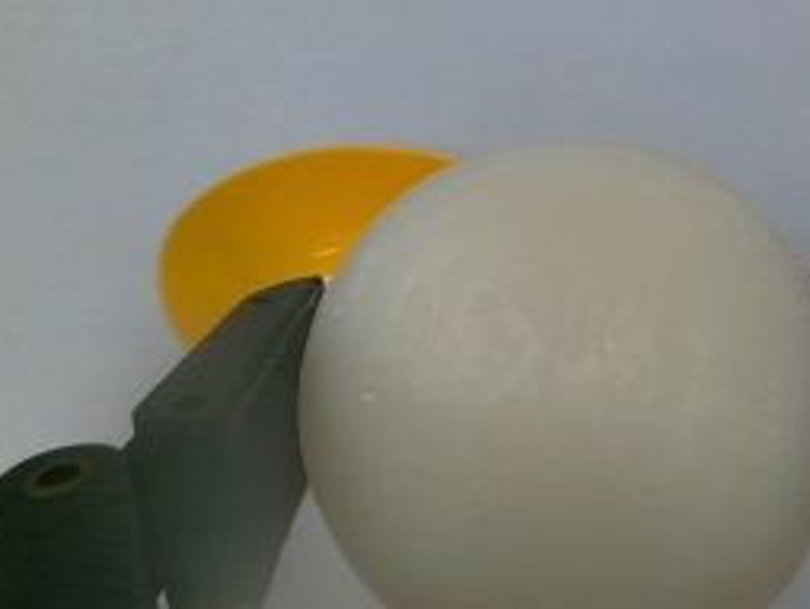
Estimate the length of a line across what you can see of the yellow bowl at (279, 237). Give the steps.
Actual size ≈ 7.6 cm
Edges: (157, 288), (427, 150)
Apparent size = √((427 − 157)² + (288 − 150)²) = 303 px
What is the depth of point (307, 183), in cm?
18.9
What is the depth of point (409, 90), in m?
0.264
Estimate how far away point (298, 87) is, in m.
0.275
